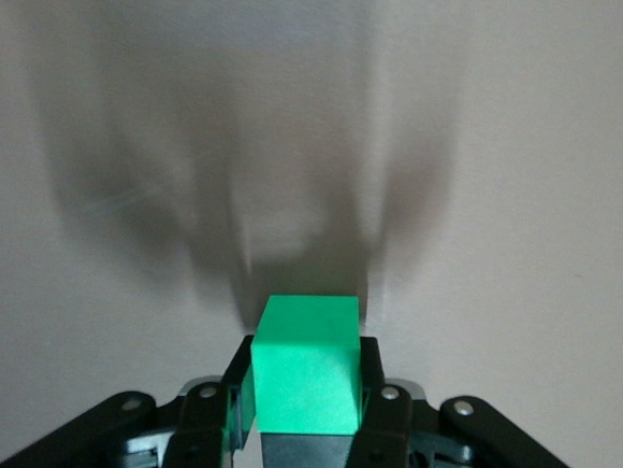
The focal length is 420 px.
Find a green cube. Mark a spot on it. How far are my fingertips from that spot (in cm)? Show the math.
Where the fingertips would meet: at (310, 378), depth ≈ 16.4 cm
Green cube: at (305, 345), depth ≈ 12.6 cm
Ahead = object depth - fingertip depth = 12.6 - 16.4 = -3.8 cm
Right of the fingertips ≈ 0.1 cm
Down from the fingertips ≈ -2.5 cm
Total distance = sqrt(ahead^2 + right^2 + down^2) = sqrt((-3.8)^2 + 0.1^2 + (-2.5)^2) = 4.5 cm
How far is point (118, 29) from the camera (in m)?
0.135
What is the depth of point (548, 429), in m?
0.201
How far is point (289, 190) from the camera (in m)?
0.156
